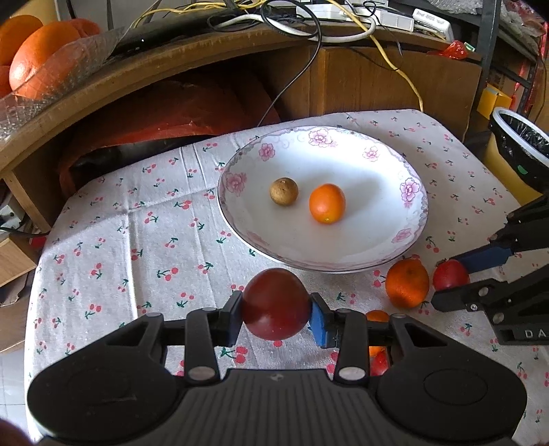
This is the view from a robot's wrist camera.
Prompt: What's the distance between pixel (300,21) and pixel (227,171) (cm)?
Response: 20.1

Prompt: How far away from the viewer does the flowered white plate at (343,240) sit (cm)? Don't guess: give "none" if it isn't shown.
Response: 20.4

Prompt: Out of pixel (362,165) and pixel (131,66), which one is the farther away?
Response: pixel (362,165)

